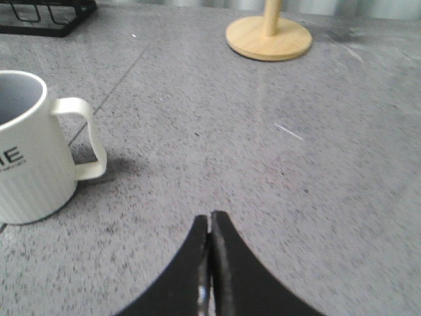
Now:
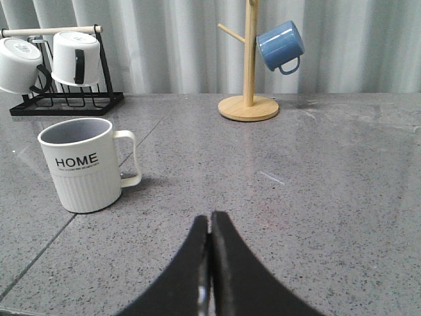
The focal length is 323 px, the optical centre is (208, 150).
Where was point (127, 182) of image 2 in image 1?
[86, 172]
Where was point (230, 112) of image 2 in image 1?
[243, 45]
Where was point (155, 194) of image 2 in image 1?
[128, 191]
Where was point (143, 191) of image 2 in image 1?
[109, 184]
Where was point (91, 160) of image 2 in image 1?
[11, 159]
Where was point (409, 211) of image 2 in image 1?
out of view
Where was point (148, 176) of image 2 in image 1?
[119, 155]
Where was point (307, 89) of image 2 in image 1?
[347, 9]
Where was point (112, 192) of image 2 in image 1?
[59, 192]
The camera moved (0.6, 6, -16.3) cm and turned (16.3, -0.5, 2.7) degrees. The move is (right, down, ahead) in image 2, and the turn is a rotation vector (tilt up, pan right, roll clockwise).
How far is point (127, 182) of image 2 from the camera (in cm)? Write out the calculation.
Match in image 1: (86, 172)
Lens distortion: small
Corrected for the turn = (86, 172) rotated by (-16.3, 0.5, -2.7) degrees = (85, 275)
Disparity in y = 275 − 182 = 93 px
Pixels from centre = 275 − 150 = 125 px
Depth = (focal length × move down − pixels from centre × move ahead) / disparity = (323 × 6 − 125 × (-16.3)) / 93 = (1938 − (-2037.5)) / 93 = 3975.5 / 93 = 42.7 cm
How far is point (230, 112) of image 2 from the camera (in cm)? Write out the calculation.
Match in image 1: (243, 45)
Lens distortion: small
Corrected for the turn = (243, 45) rotated by (-16.3, 0.5, -2.7) degrees = (241, 139)
Disparity in y = 139 − 112 = 27 px
Pixels from centre = 139 − 150 = -11 px
Depth = (focal length × move down − pixels from centre × move ahead) / disparity = (323 × 6 − (-11) × (-16.3)) / 27 = (1938 − 179.3) / 27 = 1758.7 / 27 = 65.1 cm
